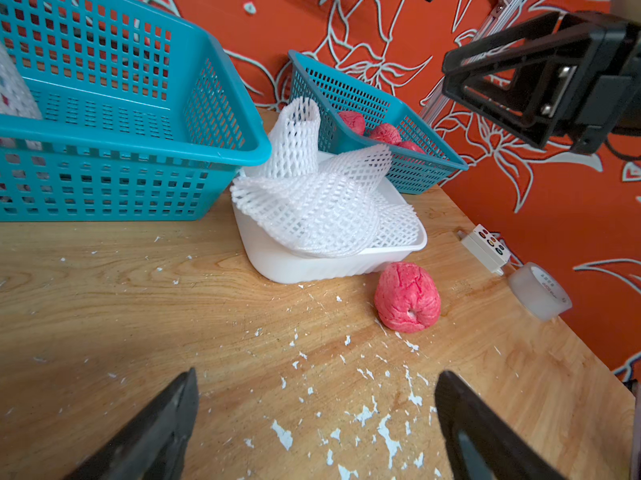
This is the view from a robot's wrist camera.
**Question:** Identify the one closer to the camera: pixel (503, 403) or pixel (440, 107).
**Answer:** pixel (503, 403)

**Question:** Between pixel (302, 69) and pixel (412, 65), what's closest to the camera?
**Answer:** pixel (302, 69)

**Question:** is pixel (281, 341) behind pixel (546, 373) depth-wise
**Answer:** no

